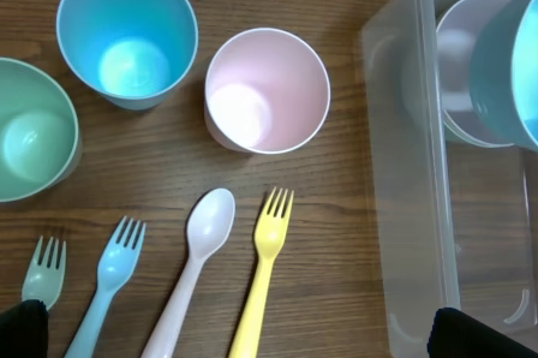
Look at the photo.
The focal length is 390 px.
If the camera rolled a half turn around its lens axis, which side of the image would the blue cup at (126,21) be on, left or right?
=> right
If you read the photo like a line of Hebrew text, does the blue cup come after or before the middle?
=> after
